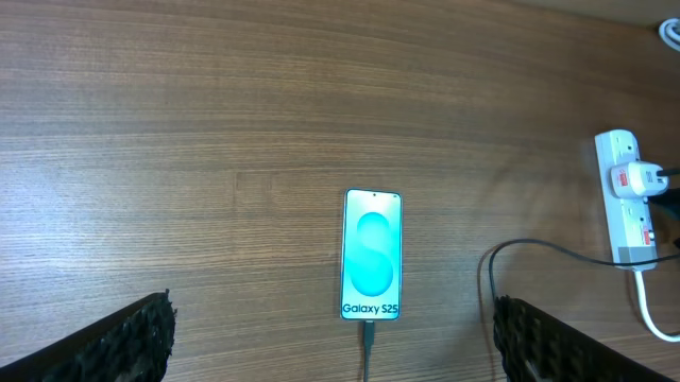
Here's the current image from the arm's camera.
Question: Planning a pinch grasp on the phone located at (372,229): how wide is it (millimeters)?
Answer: I'd estimate 69 mm.

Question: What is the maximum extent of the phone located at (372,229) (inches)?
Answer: It's about 5.7 in long.

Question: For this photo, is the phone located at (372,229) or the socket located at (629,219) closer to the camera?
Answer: The phone sits closer.

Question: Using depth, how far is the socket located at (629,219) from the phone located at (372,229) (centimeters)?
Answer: My estimate is 39.0 cm.

